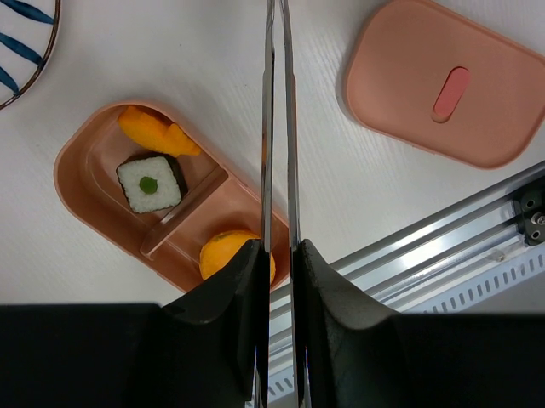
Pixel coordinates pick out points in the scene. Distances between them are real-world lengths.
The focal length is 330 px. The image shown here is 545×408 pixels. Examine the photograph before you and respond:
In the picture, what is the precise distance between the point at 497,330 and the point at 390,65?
26.9cm

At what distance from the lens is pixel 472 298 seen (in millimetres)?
377

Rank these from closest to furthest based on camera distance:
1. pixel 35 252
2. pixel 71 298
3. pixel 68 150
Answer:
pixel 68 150, pixel 35 252, pixel 71 298

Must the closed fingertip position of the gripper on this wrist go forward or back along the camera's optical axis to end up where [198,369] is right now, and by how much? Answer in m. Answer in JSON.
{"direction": "back", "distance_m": 0.104}

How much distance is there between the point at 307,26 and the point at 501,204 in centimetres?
26.3

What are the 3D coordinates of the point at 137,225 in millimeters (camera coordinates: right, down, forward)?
(-117, 18, 279)

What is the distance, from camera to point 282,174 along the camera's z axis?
11.45 inches

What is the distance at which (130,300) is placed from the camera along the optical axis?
0.317m

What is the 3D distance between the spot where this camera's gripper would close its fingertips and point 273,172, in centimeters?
14.7

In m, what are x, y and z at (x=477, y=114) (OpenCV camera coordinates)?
(0.176, -0.079, 0.290)

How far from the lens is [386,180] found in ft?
1.011

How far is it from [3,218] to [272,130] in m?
0.232

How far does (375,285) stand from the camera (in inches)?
13.87

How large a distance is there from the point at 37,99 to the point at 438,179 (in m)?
0.343

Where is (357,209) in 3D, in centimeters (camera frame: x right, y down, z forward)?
(7.6, 0.5, 31.5)

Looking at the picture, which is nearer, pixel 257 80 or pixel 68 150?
pixel 68 150

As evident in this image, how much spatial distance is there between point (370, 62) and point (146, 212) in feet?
0.690

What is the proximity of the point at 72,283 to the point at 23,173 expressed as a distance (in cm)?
10.6

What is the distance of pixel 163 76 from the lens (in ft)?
0.814

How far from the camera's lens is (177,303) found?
0.080m

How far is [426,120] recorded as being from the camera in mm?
285

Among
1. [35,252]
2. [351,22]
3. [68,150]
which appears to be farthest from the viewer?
[35,252]

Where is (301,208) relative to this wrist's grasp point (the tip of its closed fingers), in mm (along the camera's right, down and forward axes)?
(22, -15, 157)

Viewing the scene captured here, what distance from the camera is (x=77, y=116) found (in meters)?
0.249

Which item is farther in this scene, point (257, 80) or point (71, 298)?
point (71, 298)

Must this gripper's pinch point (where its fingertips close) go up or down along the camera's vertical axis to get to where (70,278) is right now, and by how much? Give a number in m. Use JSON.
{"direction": "down", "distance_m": 0.048}
